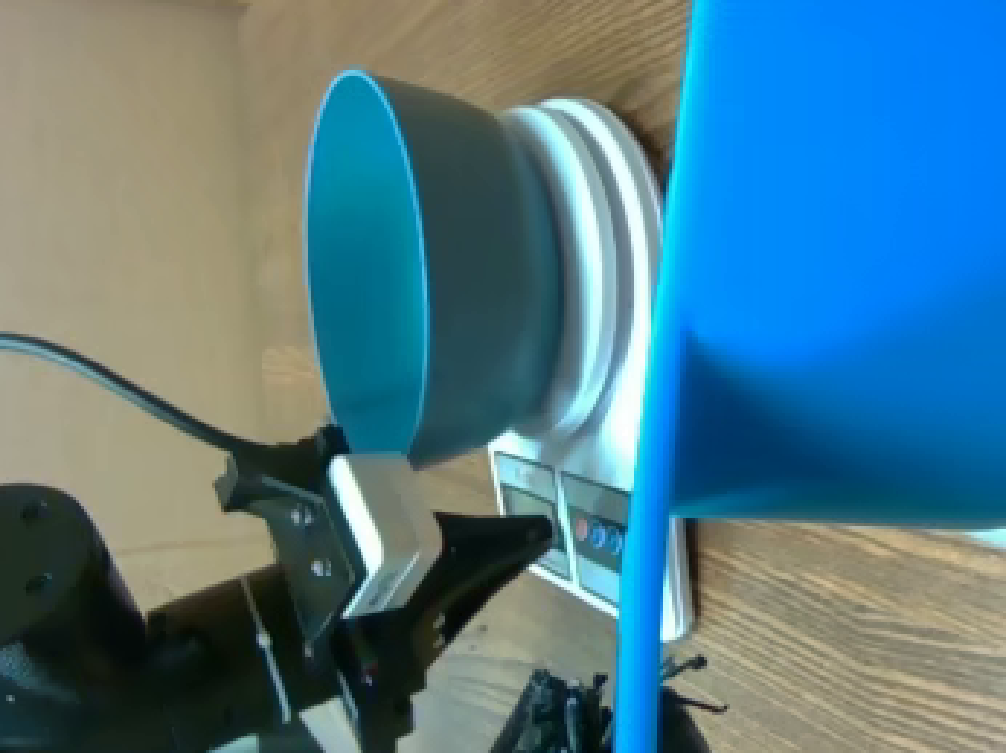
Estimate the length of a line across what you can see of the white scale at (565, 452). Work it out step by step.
True size ≈ 22.2 cm
Edge pixels: (566, 590), (583, 99)
Apparent size = √((583 − 566)² + (590 − 99)²) = 491 px
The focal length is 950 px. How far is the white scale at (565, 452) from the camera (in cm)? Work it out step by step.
Distance from the camera = focal length × true size / apparent size = 950 × 22.2 / 491 = 43.0 cm
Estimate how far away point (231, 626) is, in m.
0.326
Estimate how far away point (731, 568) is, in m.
0.358
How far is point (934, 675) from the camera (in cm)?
27.7
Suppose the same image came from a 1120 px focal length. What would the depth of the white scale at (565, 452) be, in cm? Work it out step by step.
Distance from the camera = focal length × true size / apparent size = 1120 × 22.2 / 491 = 50.6 cm
